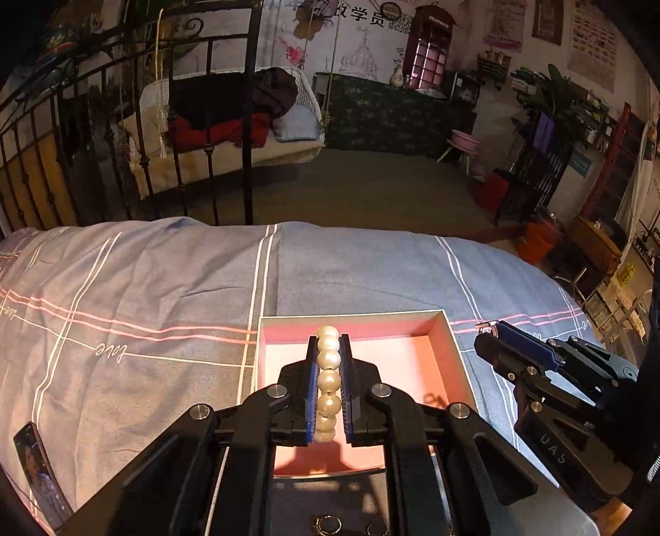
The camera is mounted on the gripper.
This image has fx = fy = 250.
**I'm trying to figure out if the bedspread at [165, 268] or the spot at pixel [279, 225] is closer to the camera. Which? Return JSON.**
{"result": "bedspread at [165, 268]"}

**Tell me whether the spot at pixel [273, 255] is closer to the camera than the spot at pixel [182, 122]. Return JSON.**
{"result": true}

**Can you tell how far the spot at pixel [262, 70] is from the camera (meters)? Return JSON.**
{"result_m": 1.193}

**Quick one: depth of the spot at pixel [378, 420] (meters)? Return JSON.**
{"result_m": 0.068}

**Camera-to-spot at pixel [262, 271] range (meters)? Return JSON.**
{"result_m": 0.338}

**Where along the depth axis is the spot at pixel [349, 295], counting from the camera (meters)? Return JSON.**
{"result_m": 0.328}

